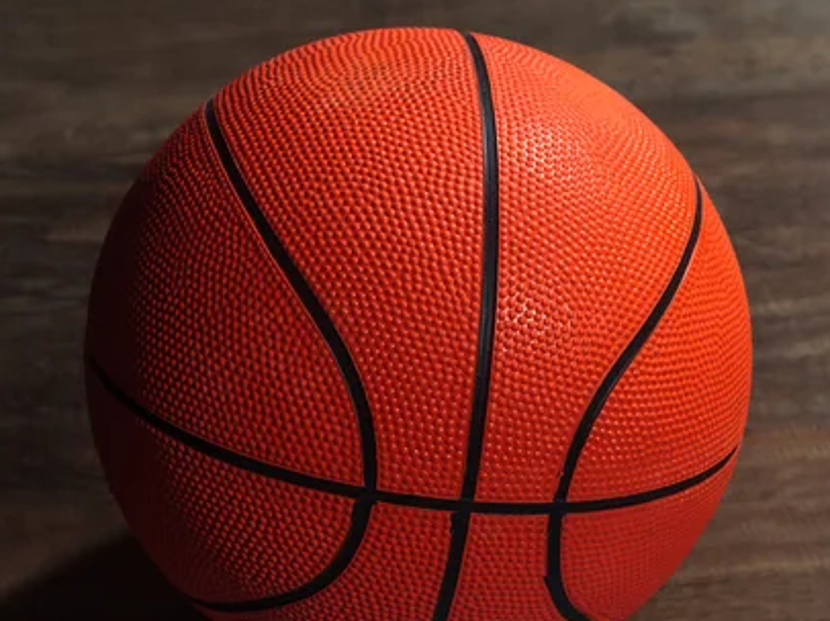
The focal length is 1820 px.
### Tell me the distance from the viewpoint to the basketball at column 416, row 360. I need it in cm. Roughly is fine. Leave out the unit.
63

